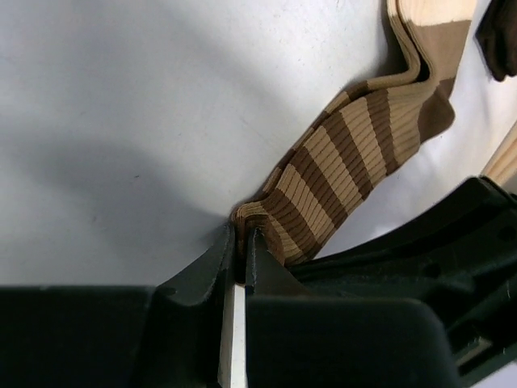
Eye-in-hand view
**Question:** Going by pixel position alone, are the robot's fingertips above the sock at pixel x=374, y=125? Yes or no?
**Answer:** no

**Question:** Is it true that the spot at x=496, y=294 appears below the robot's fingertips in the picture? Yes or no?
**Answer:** yes

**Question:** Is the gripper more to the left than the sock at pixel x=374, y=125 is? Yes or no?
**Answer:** yes

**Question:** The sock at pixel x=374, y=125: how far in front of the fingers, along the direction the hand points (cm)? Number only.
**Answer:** 6

